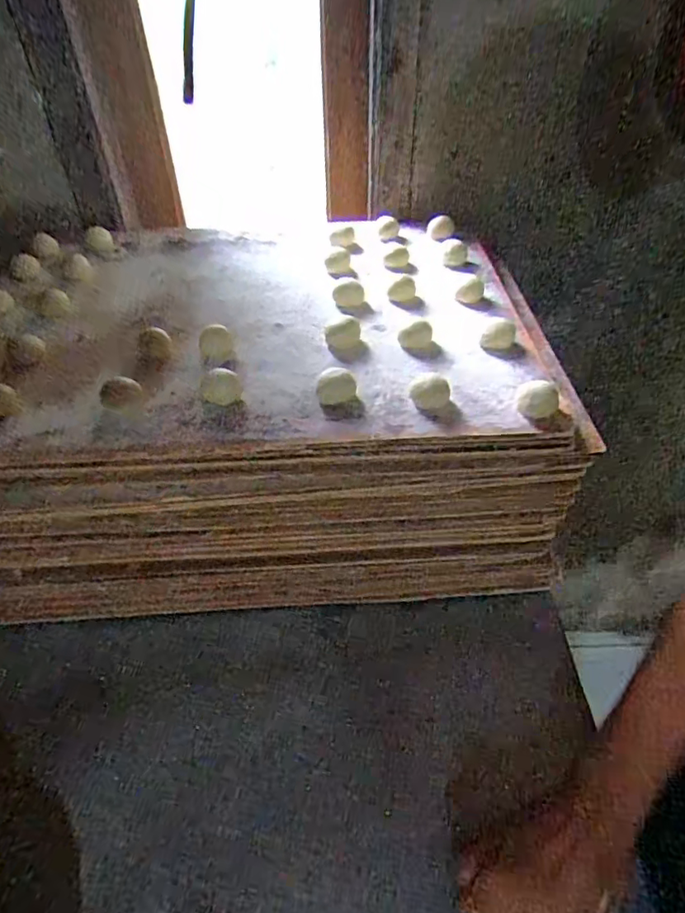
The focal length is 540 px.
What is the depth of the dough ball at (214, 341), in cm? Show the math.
Endpoints: (216, 324), (216, 362)
True size ≈ 3.6 cm
Size in the image = 362 − 324 = 38 px
Depth = focal length × true size / size in the image = 540 × 3.6 / 38 = 51.2 cm
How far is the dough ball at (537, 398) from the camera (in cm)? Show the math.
Endpoints: (515, 401), (559, 401)
True size ≈ 3.6 cm
Size in the image = 559 − 515 = 44 px
Depth = focal length × true size / size in the image = 540 × 3.6 / 44 = 44.2 cm
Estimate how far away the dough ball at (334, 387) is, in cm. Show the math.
Endpoints: (316, 387), (357, 387)
True size ≈ 3.4 cm
Size in the image = 357 − 316 = 41 px
Depth = focal length × true size / size in the image = 540 × 3.4 / 41 = 44.8 cm
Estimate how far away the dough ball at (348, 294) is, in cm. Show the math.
Endpoints: (331, 294), (364, 294)
True size ≈ 3.5 cm
Size in the image = 364 − 331 = 33 px
Depth = focal length × true size / size in the image = 540 × 3.5 / 33 = 57.3 cm
